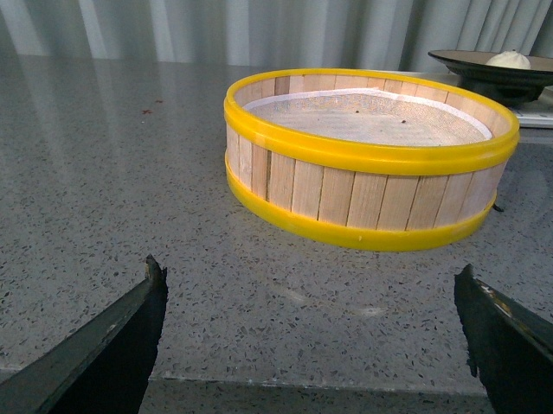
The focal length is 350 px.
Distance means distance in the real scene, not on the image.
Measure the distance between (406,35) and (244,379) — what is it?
30.07 inches

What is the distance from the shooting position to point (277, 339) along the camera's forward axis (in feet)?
0.51

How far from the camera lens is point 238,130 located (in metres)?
0.22

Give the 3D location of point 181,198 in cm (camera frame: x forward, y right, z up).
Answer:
(25.4, -7.0, 0.6)

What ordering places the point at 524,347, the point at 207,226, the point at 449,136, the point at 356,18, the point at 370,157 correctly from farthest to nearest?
1. the point at 356,18
2. the point at 449,136
3. the point at 207,226
4. the point at 370,157
5. the point at 524,347

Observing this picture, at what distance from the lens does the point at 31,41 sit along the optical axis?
0.70 meters

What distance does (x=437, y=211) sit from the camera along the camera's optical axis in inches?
7.88

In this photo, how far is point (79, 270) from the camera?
0.18 meters

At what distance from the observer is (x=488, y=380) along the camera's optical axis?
85 millimetres

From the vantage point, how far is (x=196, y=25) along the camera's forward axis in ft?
2.30

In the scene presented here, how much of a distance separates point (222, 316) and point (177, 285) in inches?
1.27

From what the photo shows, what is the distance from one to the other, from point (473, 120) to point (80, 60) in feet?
2.41

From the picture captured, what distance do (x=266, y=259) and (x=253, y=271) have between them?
12 millimetres

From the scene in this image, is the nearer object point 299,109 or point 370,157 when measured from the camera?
point 370,157

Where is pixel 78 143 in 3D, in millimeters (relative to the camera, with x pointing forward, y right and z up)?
(333, -192, 61)

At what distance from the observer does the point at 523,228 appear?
0.787ft

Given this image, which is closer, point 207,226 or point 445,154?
point 445,154

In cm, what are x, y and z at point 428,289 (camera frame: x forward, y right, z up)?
(18.5, 8.2, -4.4)

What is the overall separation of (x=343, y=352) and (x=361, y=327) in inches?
0.68

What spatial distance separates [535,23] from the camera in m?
0.66

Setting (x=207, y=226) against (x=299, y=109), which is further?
(x=299, y=109)

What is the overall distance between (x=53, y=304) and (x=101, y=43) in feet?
2.29

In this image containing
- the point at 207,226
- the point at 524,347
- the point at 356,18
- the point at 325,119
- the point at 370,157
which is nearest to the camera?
the point at 524,347
